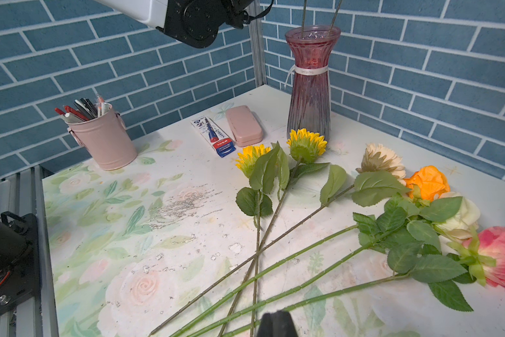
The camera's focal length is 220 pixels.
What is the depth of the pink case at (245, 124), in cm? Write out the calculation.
Real size: about 7.1 cm
Opposite edges: (231, 129), (256, 121)
Apparent size = sqrt((256 - 231)^2 + (129 - 121)^2) = 26 px
Depth = focal length * real size / apparent size = 220 * 7.1 / 26 = 60.1 cm
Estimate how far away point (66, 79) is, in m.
0.52
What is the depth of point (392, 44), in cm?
47.6
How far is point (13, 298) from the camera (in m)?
0.32
